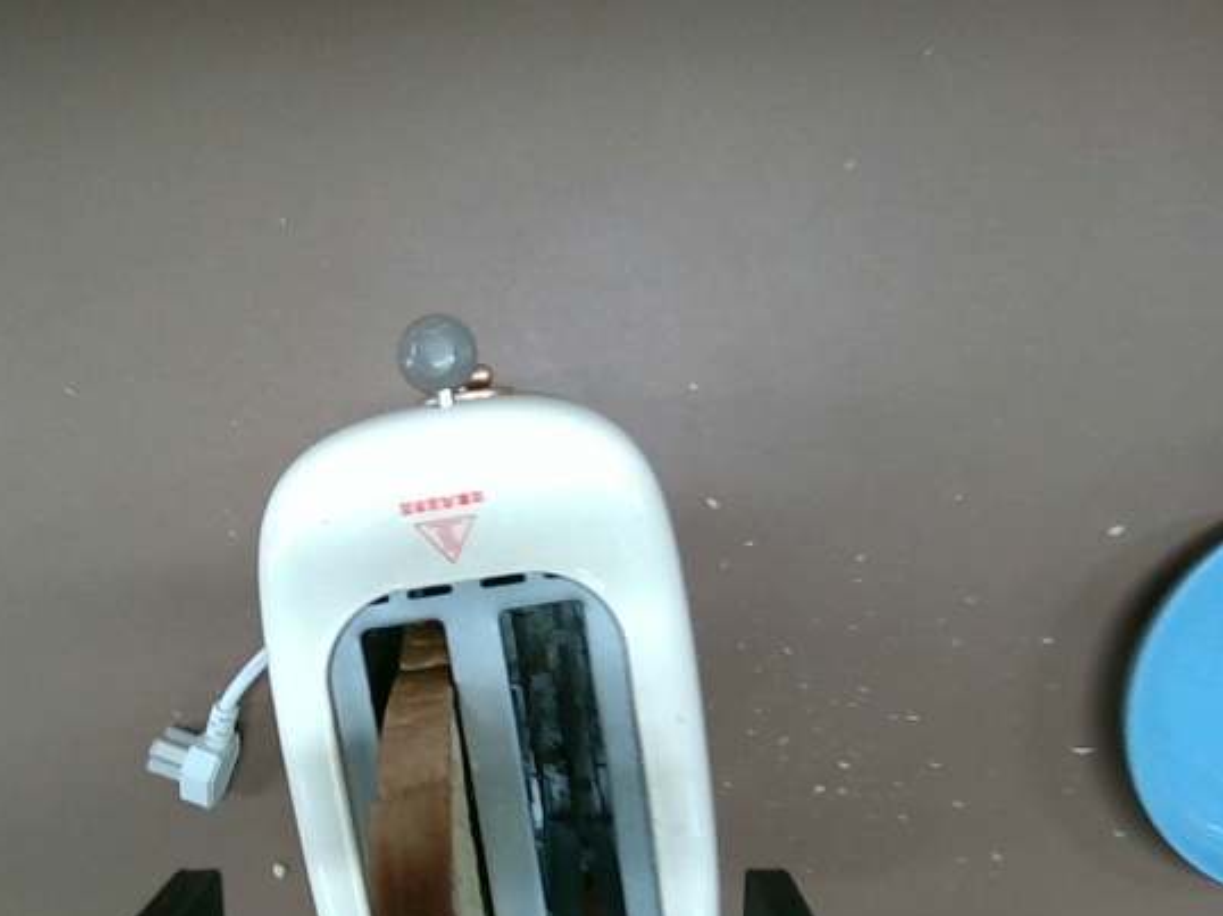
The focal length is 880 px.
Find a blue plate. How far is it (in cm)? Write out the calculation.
Pixel: (1194, 703)
Endpoints: (1193, 569), (1193, 864)
Apparent span = 864 - 569 = 295 px
Physical span ≈ 14.7 cm
Depth = focal length * physical span / apparent span = 880 * 14.7 / 295 = 43.9 cm
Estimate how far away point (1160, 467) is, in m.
0.416
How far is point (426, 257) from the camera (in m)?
0.398
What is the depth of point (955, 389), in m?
0.410
